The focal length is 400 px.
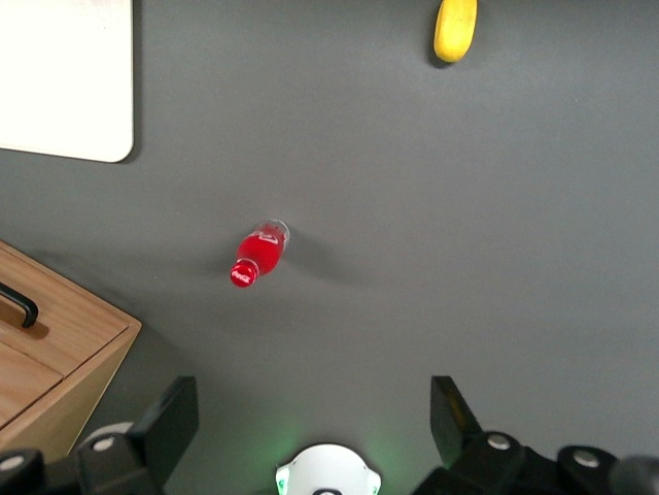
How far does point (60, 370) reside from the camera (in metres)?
0.487

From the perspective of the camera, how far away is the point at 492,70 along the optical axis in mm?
553

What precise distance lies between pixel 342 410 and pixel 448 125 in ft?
1.665

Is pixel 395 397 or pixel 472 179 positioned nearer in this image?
pixel 472 179

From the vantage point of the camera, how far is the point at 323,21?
0.536 metres

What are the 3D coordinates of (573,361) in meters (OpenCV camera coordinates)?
(0.410, 0.195, 0.676)

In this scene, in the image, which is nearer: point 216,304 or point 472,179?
point 472,179

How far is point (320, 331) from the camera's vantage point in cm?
66.1

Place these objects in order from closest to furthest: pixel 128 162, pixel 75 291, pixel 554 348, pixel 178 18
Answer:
pixel 178 18 < pixel 128 162 < pixel 75 291 < pixel 554 348

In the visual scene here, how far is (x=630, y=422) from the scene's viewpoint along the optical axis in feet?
2.329

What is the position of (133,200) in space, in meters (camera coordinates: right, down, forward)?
(-0.307, -0.072, 0.603)

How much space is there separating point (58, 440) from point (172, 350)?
0.639 ft

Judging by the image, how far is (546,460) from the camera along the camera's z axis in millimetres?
97

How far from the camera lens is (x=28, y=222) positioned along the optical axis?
612 millimetres

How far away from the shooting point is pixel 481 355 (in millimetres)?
672

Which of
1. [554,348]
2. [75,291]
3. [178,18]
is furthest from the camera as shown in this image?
[554,348]

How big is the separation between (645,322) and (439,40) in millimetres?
568

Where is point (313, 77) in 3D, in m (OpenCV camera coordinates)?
(-0.029, -0.239, 0.556)

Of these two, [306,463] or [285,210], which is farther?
[306,463]

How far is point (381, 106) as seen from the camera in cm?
56.6

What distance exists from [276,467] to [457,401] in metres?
0.735

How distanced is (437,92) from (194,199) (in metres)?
0.390

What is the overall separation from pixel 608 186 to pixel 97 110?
0.764 metres
